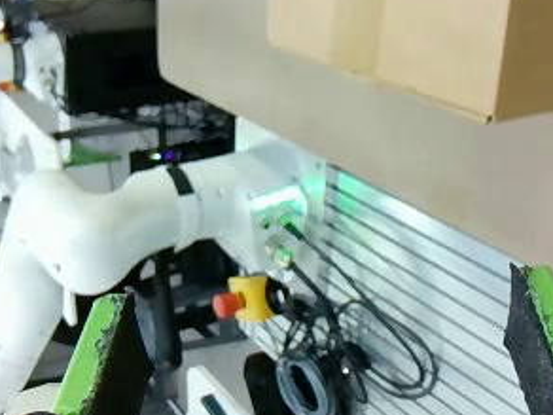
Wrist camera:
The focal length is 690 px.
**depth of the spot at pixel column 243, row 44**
0.812 m

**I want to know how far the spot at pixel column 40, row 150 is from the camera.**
2.028 m

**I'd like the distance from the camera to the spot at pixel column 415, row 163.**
0.614 m

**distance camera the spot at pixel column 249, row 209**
0.947 m

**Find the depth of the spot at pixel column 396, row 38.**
0.449 m

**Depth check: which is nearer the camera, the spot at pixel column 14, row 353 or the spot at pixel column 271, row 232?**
the spot at pixel column 14, row 353

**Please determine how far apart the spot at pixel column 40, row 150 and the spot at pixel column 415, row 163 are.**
1.653 m

